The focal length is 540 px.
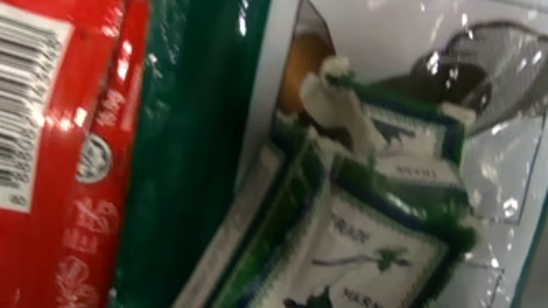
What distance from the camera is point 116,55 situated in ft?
0.281

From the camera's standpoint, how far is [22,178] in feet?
0.281

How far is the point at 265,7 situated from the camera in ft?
0.299

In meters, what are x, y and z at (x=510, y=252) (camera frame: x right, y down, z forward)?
(0.046, 0.020, 0.107)

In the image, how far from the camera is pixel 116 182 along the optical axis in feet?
0.287

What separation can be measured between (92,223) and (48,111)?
20 millimetres

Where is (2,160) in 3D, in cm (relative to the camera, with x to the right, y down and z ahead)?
(-4.5, 0.1, 8.5)

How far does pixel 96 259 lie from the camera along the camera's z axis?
8.9cm

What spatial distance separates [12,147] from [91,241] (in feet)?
0.066

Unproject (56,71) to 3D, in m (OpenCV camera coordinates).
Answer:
(-0.035, -0.013, 0.085)

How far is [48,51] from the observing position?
0.085m

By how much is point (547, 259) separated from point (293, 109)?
66 millimetres

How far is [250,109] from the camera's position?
0.305 feet

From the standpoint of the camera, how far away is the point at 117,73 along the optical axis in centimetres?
8.6

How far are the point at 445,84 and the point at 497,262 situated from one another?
38 millimetres

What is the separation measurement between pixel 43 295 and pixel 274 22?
61 mm

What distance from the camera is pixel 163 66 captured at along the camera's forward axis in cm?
8.7
